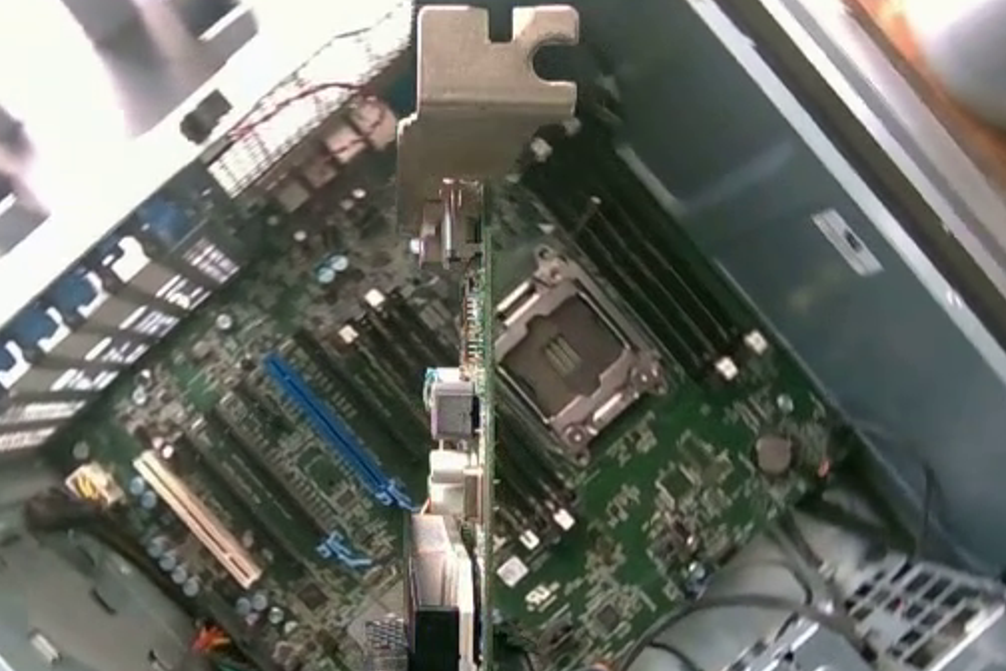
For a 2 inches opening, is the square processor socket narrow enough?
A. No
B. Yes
A. No
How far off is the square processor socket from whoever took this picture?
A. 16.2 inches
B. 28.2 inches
A. 16.2 inches
